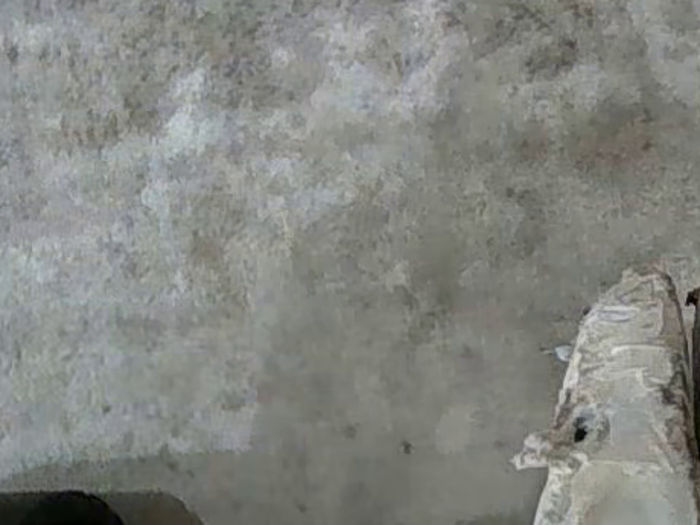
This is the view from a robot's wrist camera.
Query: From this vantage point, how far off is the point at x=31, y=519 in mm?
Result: 513
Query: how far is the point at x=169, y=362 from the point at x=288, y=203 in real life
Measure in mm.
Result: 110
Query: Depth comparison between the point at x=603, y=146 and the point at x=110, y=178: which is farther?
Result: point at x=110, y=178
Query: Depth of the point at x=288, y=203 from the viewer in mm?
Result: 542
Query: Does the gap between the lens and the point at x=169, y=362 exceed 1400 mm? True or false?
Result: false
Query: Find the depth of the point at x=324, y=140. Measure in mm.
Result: 534
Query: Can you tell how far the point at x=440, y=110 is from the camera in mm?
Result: 514
